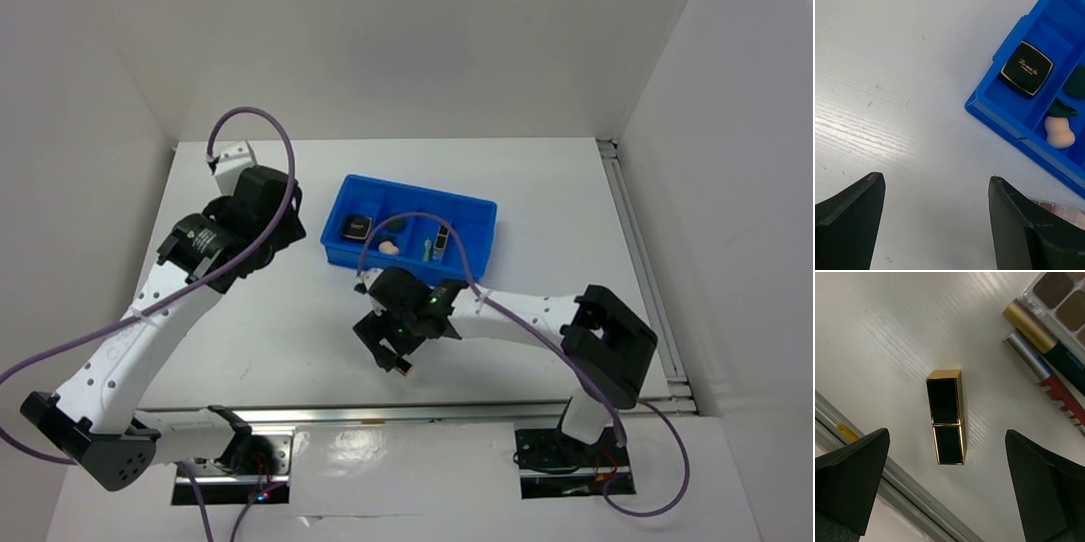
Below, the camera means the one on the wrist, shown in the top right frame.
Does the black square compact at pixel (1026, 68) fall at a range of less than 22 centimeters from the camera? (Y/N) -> N.
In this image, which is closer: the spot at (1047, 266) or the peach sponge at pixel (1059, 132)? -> The spot at (1047, 266).
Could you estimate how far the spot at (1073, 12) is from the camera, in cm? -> 42.5 centimeters.
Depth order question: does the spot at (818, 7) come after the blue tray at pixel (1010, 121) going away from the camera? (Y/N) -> Y.
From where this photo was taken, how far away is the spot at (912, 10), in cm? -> 44.6 centimeters.
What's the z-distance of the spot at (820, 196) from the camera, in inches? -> 15.8 inches.
